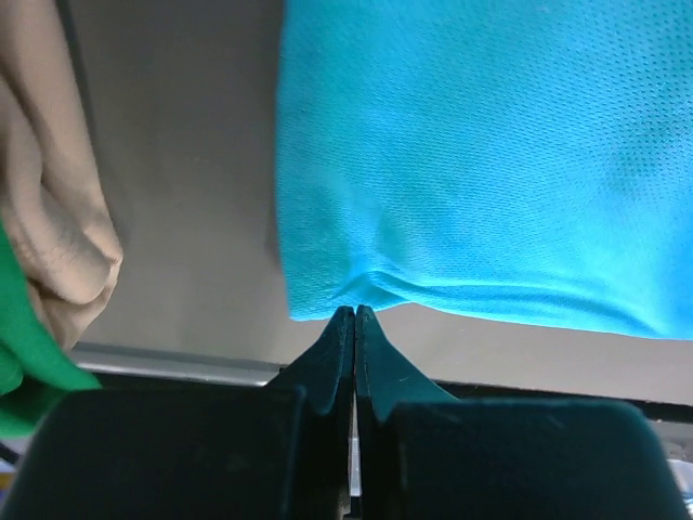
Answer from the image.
Tell me the distance between the camera and the spot at (564, 109). (Unit: centimetres)
Answer: 11.0
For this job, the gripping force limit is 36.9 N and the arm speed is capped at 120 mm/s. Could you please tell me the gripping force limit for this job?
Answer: The gripping force limit is 36.9 N.
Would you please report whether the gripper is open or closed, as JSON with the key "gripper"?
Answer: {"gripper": "closed"}
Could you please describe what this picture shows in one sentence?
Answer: A dark gripper points towards the edge of a bright blue piece of fabric on a greyish surface, with beige and green fabric at the left.
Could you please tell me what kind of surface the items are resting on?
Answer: They are resting on a smooth, plain greyish surface.
What's the z-distance of the spot at (16, 114) from the camera in centimetres?
Answer: 9.4
